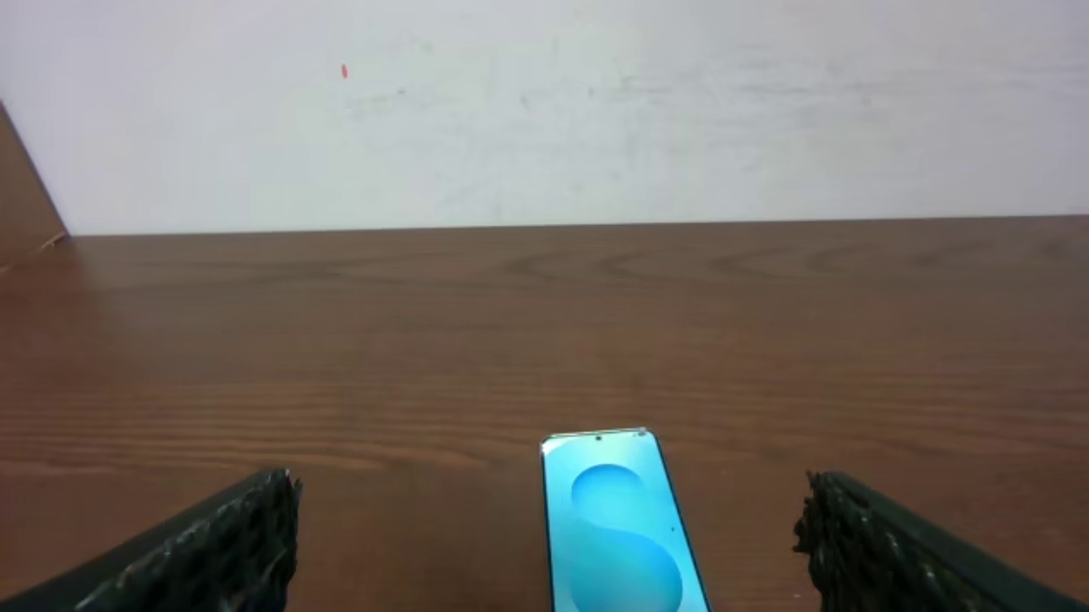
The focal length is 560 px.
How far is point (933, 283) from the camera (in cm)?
49.5
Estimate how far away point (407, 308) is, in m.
0.470
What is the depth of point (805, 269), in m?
0.520
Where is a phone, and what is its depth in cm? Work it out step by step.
Location: (621, 560)
Endpoints: (546, 528), (680, 519)
Apparent size = √((680 − 546)² + (528 − 519)²) = 134 px
Physical size ≈ 6.7 cm
Depth = focal length × physical size ÷ apparent size = 560 × 6.7 ÷ 134 = 28.0 cm
